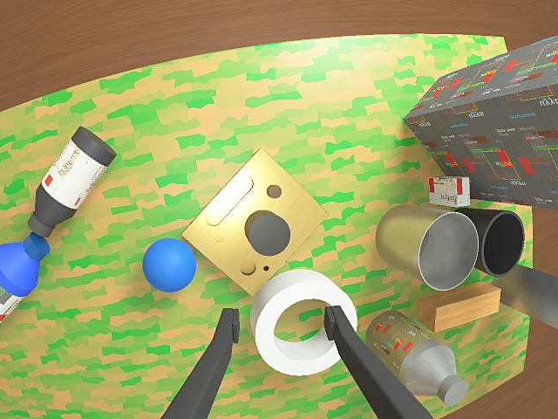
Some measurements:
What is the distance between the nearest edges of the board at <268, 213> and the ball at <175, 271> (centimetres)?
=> 0.5
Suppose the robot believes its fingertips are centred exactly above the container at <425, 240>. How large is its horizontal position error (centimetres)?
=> 20.4
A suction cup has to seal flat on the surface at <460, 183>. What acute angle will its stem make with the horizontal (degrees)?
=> 88
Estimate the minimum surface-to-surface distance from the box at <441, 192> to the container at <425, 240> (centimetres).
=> 1.7
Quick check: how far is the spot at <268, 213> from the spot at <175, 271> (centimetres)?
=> 10.6
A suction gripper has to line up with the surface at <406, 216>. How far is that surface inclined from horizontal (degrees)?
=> 89
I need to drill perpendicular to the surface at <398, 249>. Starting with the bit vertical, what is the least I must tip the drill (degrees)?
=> 89
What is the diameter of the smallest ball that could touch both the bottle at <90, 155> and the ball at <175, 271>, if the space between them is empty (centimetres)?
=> 8.6
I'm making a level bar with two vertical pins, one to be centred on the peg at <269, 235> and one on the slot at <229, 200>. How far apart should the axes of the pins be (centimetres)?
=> 4.7
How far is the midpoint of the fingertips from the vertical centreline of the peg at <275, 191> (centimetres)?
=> 6.1
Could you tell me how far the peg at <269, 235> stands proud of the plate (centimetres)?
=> 4.4
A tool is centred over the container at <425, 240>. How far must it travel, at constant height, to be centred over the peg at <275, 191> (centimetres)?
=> 17.9
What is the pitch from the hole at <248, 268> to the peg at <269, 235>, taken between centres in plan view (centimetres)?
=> 4.7
